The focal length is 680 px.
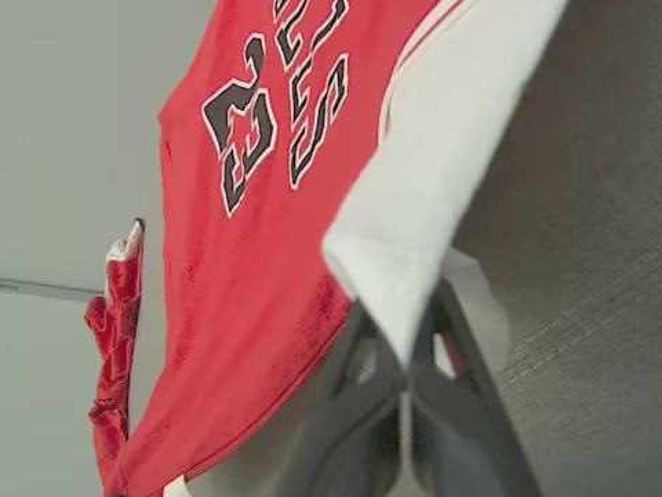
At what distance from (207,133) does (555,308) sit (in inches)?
10.69

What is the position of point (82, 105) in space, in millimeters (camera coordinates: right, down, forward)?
(-388, -224, 1096)

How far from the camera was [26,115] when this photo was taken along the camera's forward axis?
1098 millimetres

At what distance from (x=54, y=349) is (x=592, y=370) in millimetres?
1473

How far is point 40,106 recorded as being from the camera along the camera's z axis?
1.087 meters

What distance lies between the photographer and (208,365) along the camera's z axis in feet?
1.277

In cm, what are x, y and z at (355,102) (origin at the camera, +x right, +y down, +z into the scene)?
(1.0, -5.5, 25.7)

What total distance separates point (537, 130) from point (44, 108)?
104.1cm

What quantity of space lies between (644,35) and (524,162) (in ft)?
0.165

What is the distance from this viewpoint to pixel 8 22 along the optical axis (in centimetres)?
95.2

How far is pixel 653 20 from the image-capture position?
160 mm

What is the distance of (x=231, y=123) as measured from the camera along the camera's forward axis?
0.381 metres

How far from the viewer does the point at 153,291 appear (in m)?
0.646

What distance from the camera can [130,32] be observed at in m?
0.987

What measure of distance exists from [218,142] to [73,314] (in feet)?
4.153

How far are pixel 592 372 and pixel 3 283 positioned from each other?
4.860 ft

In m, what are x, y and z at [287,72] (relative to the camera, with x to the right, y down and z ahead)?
(-0.020, -0.082, 0.318)

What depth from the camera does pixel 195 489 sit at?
0.383m
